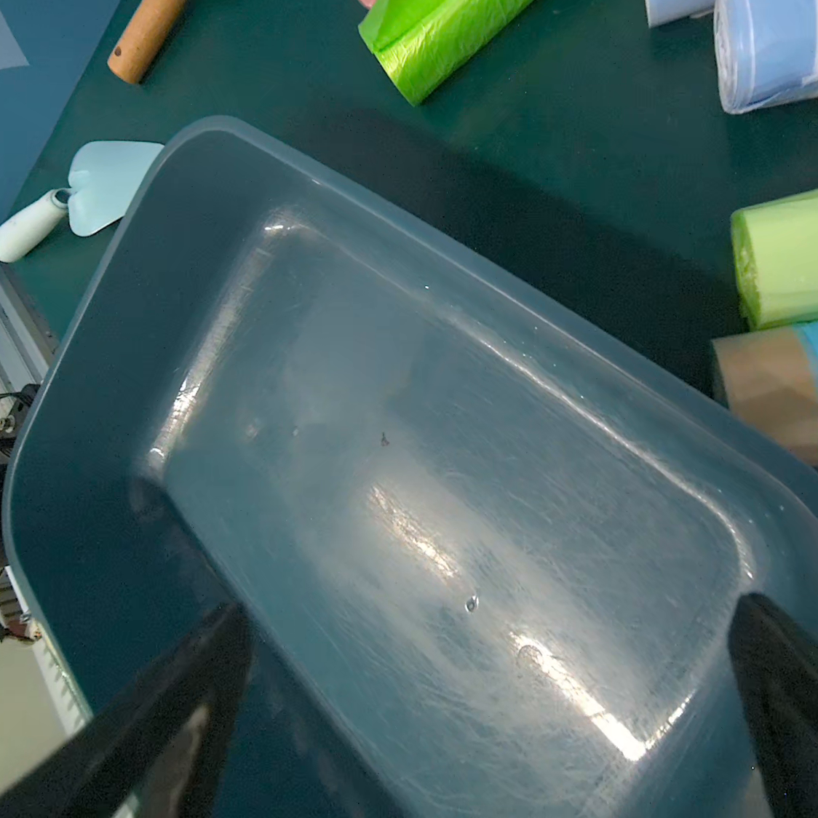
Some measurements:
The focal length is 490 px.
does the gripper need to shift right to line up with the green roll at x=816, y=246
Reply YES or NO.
YES

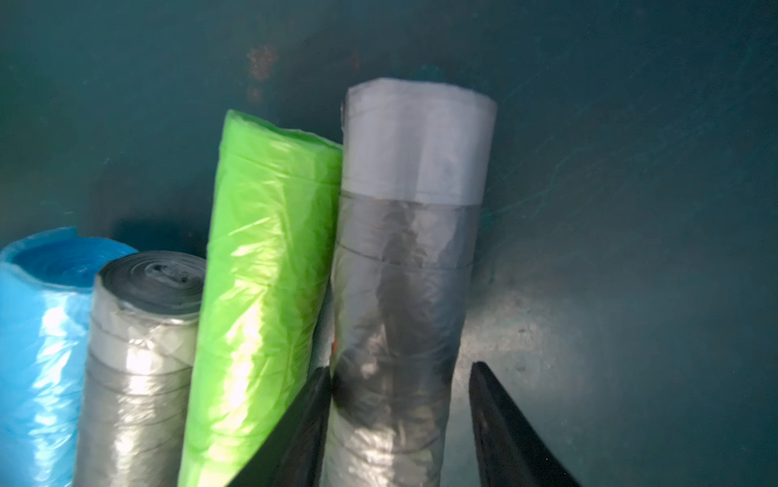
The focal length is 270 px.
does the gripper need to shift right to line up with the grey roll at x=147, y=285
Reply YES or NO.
NO

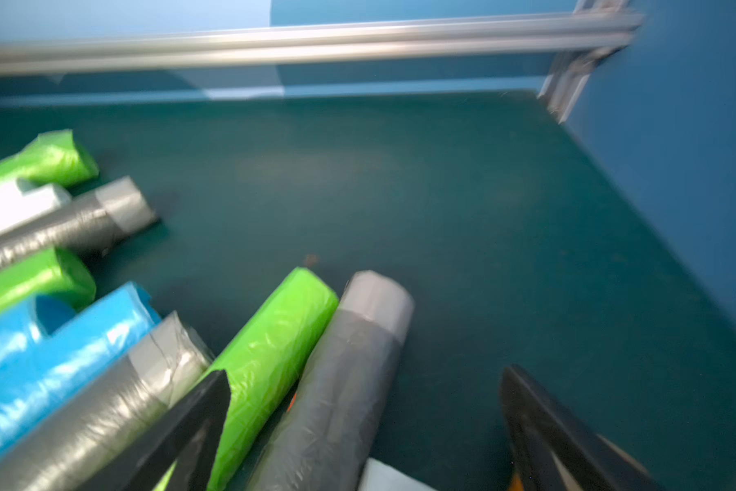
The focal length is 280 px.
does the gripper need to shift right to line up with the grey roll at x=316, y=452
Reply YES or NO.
NO

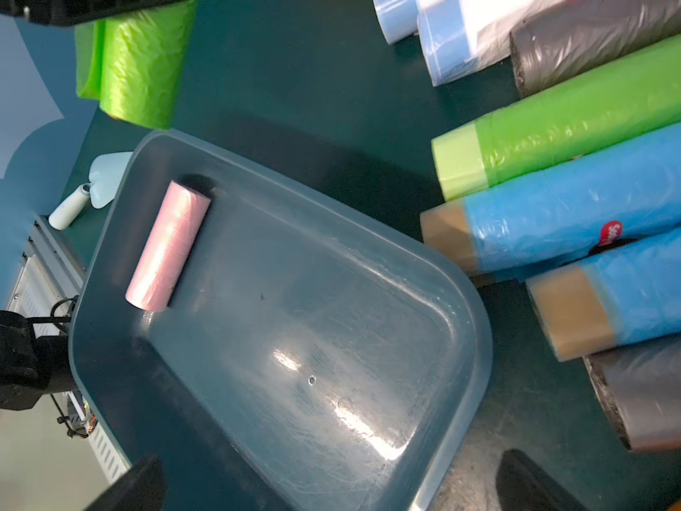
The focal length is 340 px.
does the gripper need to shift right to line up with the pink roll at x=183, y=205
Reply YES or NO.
NO

